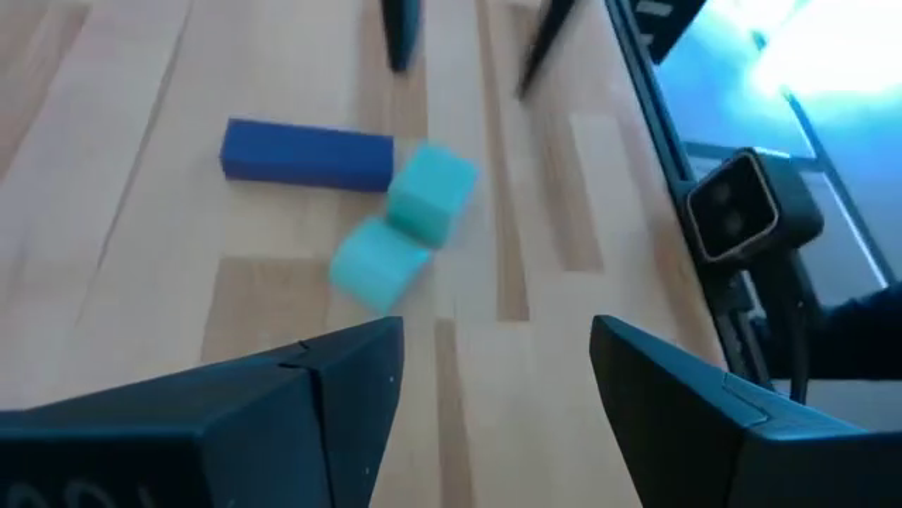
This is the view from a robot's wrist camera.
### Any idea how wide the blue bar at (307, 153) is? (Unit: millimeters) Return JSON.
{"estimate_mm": 29}

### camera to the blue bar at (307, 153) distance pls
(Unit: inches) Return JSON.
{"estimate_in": 8.5}

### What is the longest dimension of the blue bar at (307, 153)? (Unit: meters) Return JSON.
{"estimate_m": 0.077}

